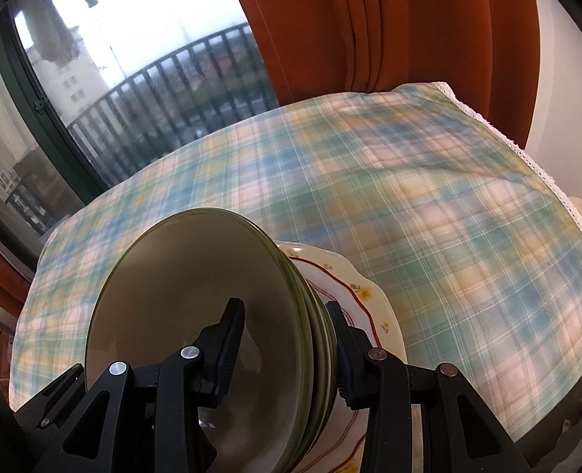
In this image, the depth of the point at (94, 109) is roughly 47.3 cm.
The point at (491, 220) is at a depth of 21.1 cm.
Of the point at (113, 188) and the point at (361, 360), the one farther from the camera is the point at (113, 188).
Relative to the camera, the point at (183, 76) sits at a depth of 49.8 cm.
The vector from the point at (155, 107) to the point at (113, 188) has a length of 25.5 cm.
